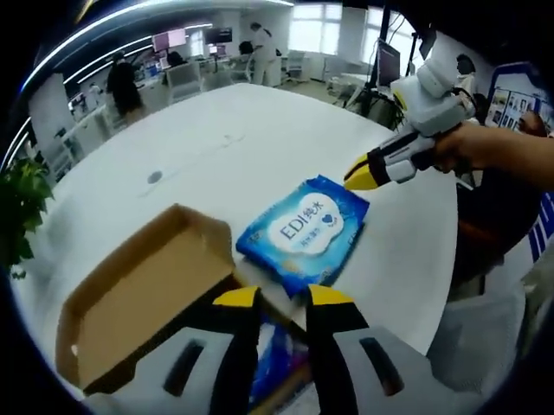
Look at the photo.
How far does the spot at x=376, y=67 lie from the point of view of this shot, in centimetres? ~56.8 centimetres
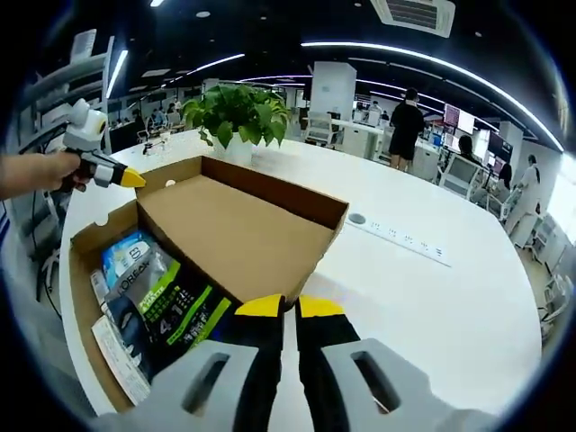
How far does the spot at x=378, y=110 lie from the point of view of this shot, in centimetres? ~435.0 centimetres
